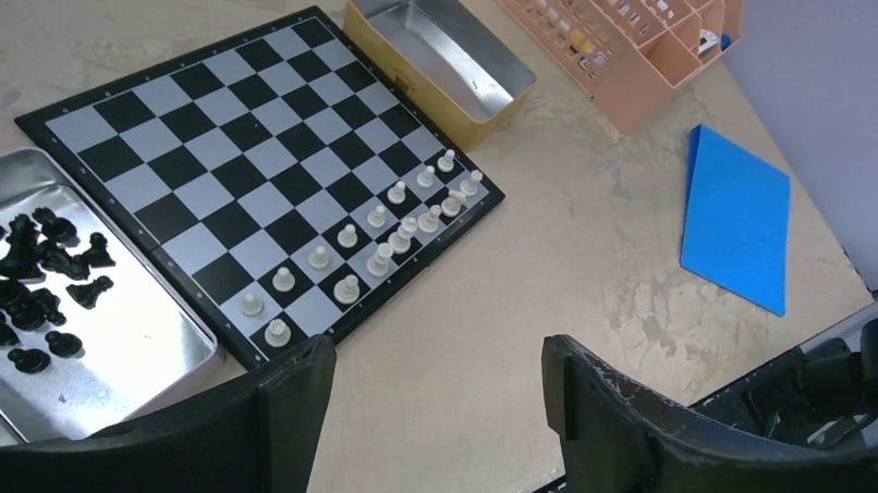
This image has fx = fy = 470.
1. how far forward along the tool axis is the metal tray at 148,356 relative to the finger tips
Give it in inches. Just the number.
3.6
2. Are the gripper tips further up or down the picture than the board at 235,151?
Down.
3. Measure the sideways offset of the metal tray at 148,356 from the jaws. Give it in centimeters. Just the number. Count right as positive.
-21.7
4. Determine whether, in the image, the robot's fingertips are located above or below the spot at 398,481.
Above.
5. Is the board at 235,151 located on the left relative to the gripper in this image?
Yes.
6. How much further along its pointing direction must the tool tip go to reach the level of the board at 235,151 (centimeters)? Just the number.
25.3
